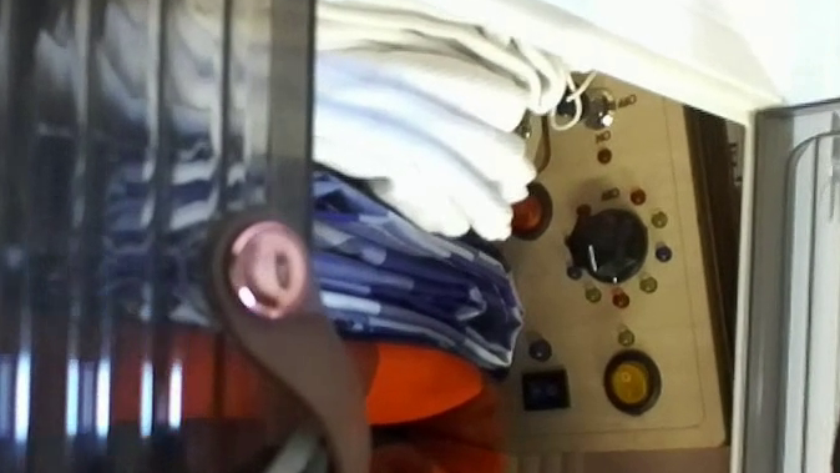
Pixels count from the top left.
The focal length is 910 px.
Would a ruler show the dark knob as wider than 70 mm? Reply YES or NO. NO
What's the z-distance of the tan panel from the camera? Somewhere near 328 mm.
Tell me the distance between the camera and the pink rivet. It's 166 mm away.
